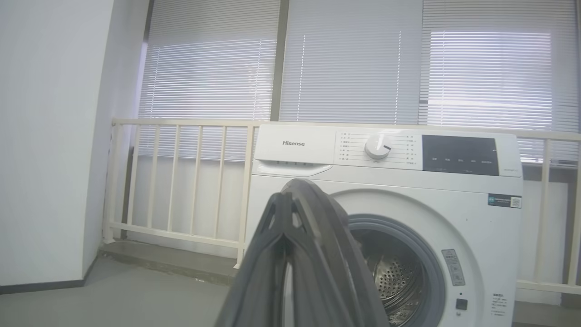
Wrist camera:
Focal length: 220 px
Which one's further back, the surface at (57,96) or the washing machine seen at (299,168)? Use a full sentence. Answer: Of the surface at (57,96) and the washing machine seen at (299,168), the more distant from the viewpoint is the surface at (57,96).
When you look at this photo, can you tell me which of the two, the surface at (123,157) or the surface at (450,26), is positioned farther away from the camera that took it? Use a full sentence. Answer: Comparing the surface at (123,157) with the surface at (450,26), the object at greater depth is the surface at (123,157).
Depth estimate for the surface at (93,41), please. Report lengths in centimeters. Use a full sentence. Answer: The range from the camera to the surface at (93,41) is 114.8 cm.
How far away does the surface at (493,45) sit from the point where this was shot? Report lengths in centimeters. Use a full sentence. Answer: In camera coordinates, the surface at (493,45) has a depth of 112.3 cm.
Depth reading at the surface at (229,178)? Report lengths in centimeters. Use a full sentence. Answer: The surface at (229,178) appears at a camera distance of 138.1 cm.
